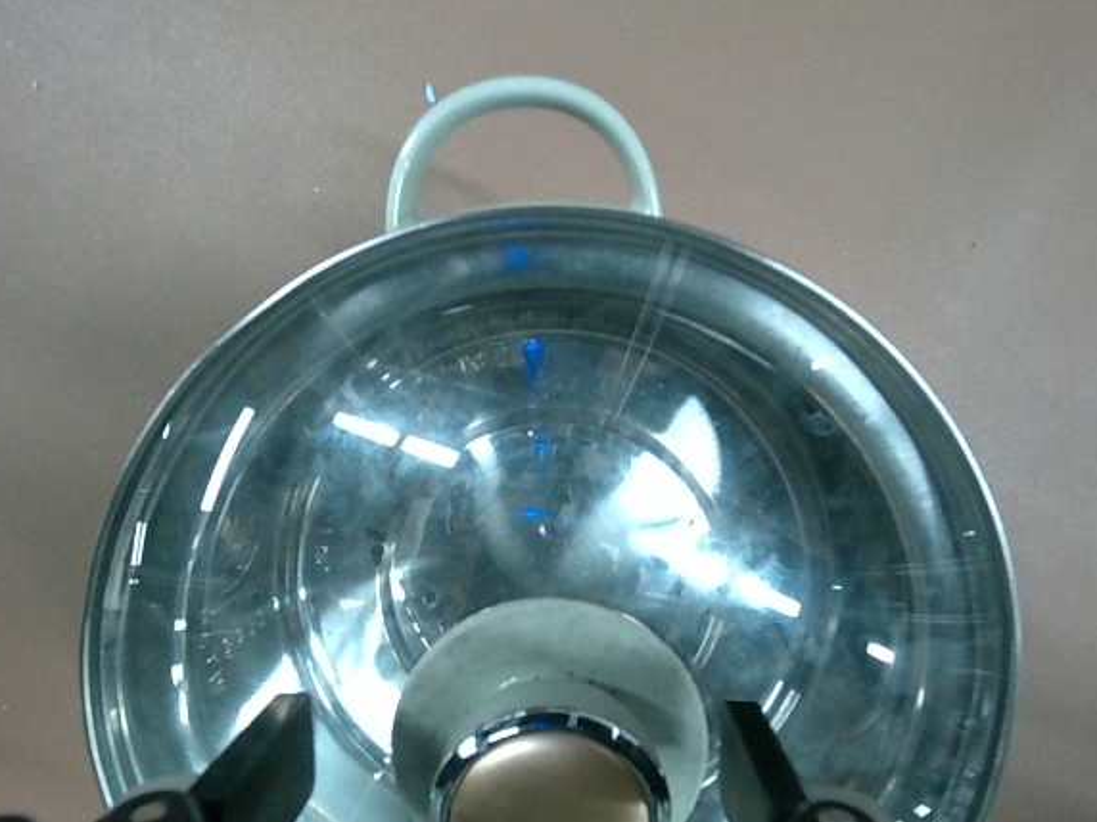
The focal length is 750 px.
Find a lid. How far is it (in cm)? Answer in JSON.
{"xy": [679, 366], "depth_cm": 22.4}
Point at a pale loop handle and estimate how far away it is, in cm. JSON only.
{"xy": [495, 94], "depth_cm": 18.6}
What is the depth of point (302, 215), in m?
0.30
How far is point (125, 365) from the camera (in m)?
0.31
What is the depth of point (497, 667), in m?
0.15
